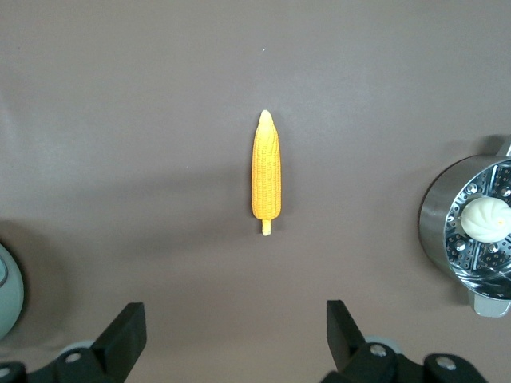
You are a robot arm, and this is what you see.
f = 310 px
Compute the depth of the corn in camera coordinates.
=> I'd say 49.8 centimeters.
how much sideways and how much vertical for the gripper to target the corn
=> It needs 2.7 centimeters right and 8.3 centimeters up.
